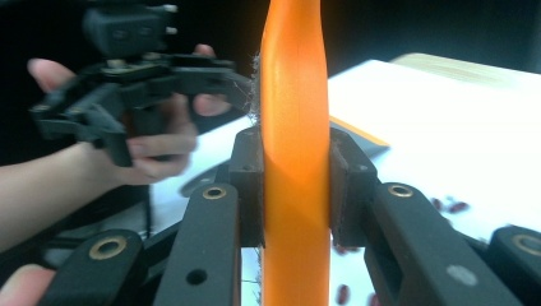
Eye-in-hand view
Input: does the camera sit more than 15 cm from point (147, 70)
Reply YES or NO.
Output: YES
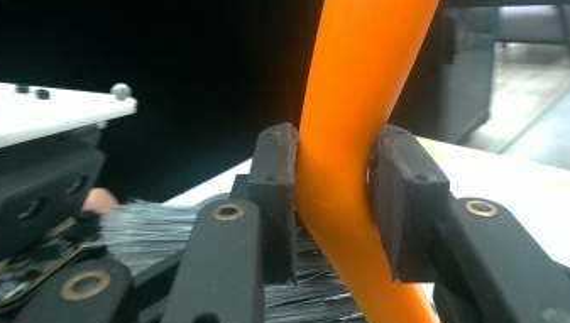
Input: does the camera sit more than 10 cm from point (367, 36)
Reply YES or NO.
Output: NO
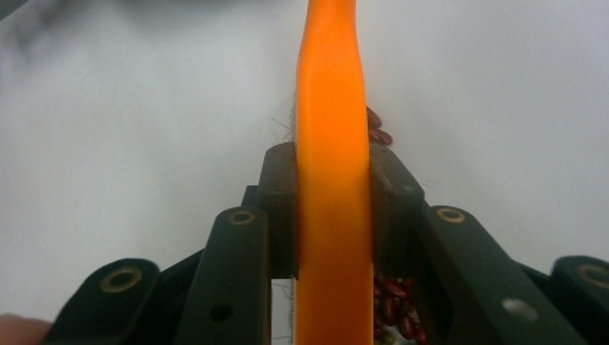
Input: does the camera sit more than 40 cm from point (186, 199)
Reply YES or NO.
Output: NO
